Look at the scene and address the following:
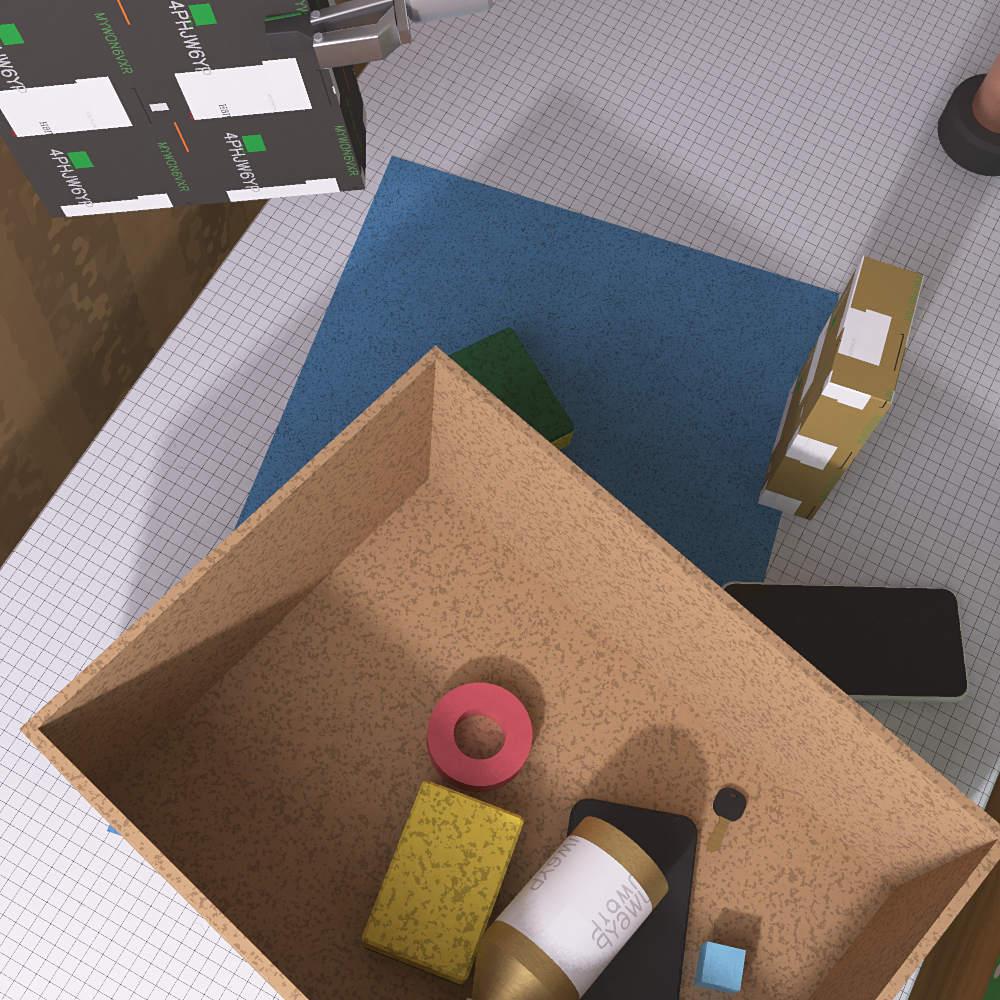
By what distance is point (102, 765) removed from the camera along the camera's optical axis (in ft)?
2.83

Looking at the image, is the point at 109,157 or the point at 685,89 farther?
the point at 685,89

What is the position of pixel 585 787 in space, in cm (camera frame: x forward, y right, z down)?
(91.7, 5.2, 17.6)

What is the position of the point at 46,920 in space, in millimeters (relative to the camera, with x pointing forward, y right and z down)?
(870, -263, 244)

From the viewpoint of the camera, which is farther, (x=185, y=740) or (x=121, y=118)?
(x=185, y=740)

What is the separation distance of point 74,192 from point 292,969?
1.553ft

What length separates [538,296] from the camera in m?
1.05

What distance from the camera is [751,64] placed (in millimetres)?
1143

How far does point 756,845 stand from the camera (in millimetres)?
910

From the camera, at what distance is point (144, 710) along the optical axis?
0.85m

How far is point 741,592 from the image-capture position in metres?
0.97

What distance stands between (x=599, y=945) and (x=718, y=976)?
0.285 ft

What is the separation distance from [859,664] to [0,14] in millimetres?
627

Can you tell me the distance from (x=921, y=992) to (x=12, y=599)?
99.7cm

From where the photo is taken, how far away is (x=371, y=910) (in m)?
0.88

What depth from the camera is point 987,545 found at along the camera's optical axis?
1001 millimetres

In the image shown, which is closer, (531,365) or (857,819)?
(857,819)
